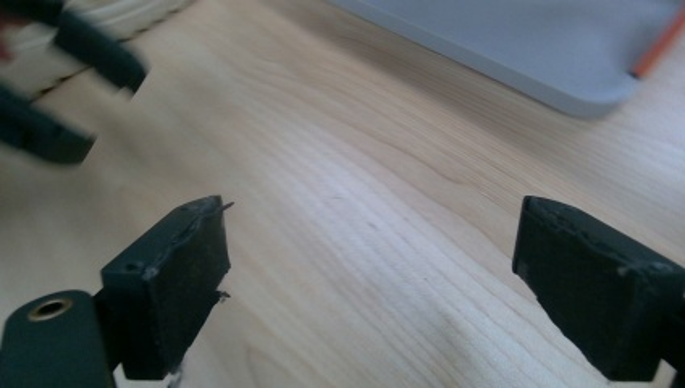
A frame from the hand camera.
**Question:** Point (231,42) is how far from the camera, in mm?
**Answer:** Approximately 267 millimetres.

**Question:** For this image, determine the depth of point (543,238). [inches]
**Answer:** Somewhere near 3.1 inches.

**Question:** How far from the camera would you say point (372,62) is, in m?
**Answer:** Depth: 0.237 metres.

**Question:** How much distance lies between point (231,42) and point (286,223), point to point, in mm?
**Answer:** I get 165 millimetres.

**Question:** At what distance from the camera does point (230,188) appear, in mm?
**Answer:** Roughly 199 millimetres from the viewpoint.

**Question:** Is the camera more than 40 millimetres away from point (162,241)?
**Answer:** yes

